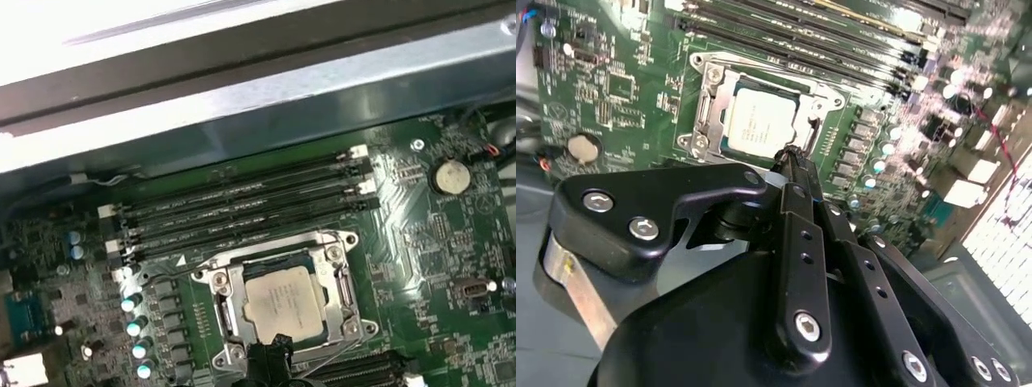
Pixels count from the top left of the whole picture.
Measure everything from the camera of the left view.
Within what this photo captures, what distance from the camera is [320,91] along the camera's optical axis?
0.09 metres

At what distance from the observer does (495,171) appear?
0.783ft

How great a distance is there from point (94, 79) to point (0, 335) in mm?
198

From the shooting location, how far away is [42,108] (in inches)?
3.25

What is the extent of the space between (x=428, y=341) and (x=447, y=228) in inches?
2.80

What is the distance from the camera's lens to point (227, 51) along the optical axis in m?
0.08

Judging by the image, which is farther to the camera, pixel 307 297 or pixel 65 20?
pixel 65 20

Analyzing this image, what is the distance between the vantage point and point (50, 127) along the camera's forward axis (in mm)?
84

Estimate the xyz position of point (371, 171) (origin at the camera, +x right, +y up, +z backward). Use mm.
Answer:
(64, 12, -221)

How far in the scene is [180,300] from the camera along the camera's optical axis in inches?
9.13

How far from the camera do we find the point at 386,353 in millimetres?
232

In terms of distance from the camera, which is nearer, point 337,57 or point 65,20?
point 337,57

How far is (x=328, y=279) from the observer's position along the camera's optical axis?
0.745ft

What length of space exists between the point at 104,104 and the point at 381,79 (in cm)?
6.1

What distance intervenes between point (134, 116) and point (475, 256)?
22.8cm

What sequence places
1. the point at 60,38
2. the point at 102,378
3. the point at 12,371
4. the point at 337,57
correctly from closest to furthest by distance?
the point at 337,57 < the point at 12,371 < the point at 102,378 < the point at 60,38

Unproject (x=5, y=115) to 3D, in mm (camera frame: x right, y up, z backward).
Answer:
(-56, 17, -82)
